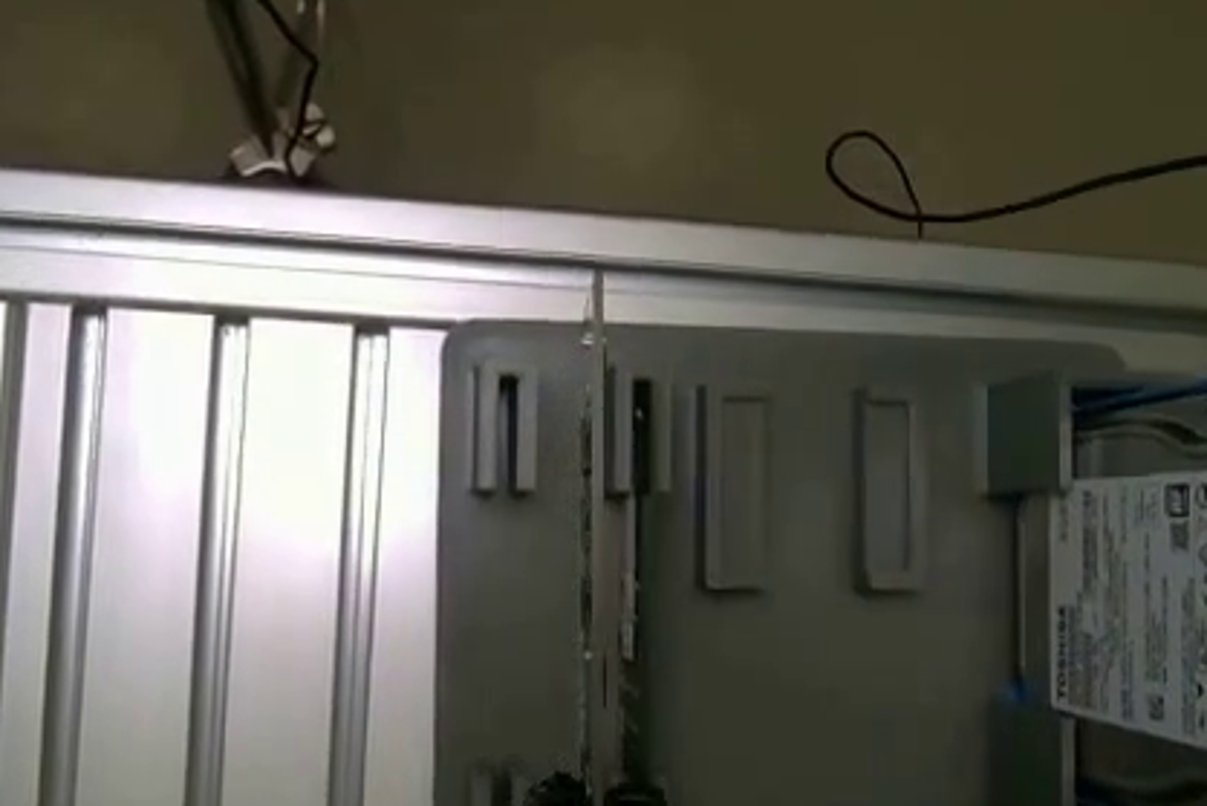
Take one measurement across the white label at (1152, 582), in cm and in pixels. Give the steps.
Actual size ≈ 6.1 cm
Edges: (1152, 475), (1152, 735)
Size in the image = 735 − 475 = 260 px
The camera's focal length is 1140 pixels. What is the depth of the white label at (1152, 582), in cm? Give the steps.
Distance from the camera = focal length × actual size / size in the image = 1140 × 6.1 / 260 = 26.7 cm
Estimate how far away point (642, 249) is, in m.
0.332
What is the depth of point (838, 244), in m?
0.338
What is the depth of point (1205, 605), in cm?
24.7
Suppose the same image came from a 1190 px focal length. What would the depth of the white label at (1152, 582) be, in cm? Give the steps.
Distance from the camera = focal length × actual size / size in the image = 1190 × 6.1 / 260 = 27.9 cm
